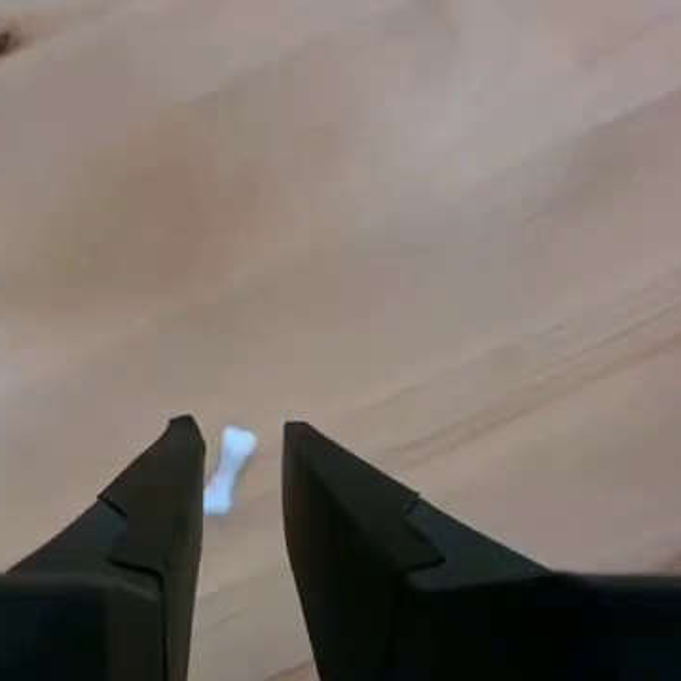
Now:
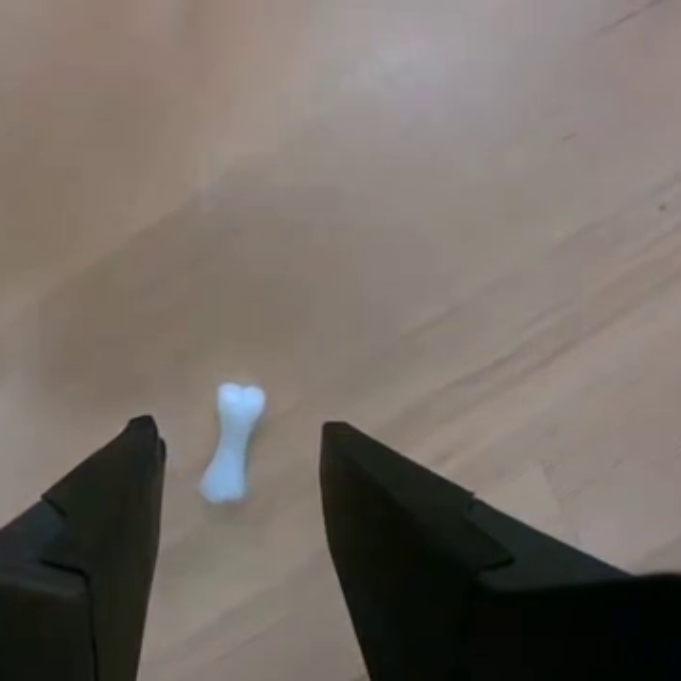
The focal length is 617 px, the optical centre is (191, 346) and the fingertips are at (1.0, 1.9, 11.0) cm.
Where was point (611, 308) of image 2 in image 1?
[511, 409]
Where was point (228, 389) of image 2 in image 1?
[230, 430]
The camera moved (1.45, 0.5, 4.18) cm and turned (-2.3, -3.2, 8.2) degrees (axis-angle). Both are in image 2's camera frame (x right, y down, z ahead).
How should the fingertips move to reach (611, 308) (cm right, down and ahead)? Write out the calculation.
Match in image 1: (511, 409)
Lens distortion: small
Without the rotation = (511, 409) rotated by (2.3, 3.2, -8.2) degrees = (560, 336)
Disparity in x = 560 - 611 = -51 px
Pixels from centre = 560 - 191 = 369 px
Depth = (focal length * move right - pixels from centre * move ahead) / disparity = (617 * 1.45 - 369 * 4.18) / (-51) = (894.65 - 1542.42) / (-51) = -647.77 / (-51) = 12.7 cm
Right of the camera = (x - centre x) * depth / focal length = (611 - 191) * 12.7 / 617 = 8.6 cm
Down from the camera = (y - centre y) * depth / focal length = (308 - 346) * 12.7 / 617 = -0.8 cm
From the fingertips = (right, down, depth) - fingertips = (8.6, -0.8, 12.7) - (1.0, 1.9, 11.0) = (7.6, -2.7, 1.7) cm
Between the fingers? no
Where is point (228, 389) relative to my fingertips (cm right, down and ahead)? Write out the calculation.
Match in image 1: (230, 430)
Lens distortion: small
Without the rotation = (230, 430) rotated by (2.3, 3.2, -8.2) degrees = (274, 396)
Disparity in x = 274 - 228 = 46 px
Pixels from centre = 274 - 191 = 83 px
Depth = (focal length * move right - pixels from centre * move ahead) / disparity = (617 * 1.45 - 83 * 4.18) / 46 = (894.65 - 346.94) / 46 = 547.71 / 46 = 11.9 cm
Right of the camera = (x - centre x) * depth / focal length = (228 - 191) * 11.9 / 617 = 0.7 cm
Down from the camera = (y - centre y) * depth / focal length = (389 - 346) * 11.9 / 617 = 0.8 cm
From the fingertips = (right, down, depth) - fingertips = (0.7, 0.8, 11.9) - (1.0, 1.9, 11.0) = (-0.3, -1.1, 0.9) cm
Between the fingers? maybe
